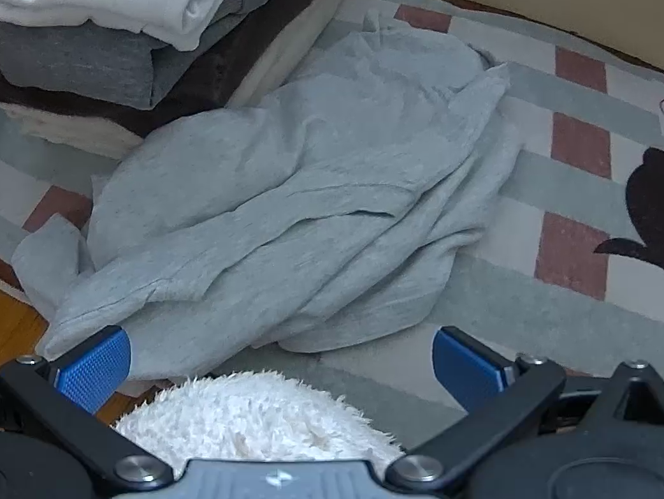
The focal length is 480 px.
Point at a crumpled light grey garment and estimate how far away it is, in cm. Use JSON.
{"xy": [303, 208], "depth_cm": 32.0}
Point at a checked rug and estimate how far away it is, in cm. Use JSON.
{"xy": [570, 132], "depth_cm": 40.0}
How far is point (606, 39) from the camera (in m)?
0.444
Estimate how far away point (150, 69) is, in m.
0.256
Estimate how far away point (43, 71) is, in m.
0.287
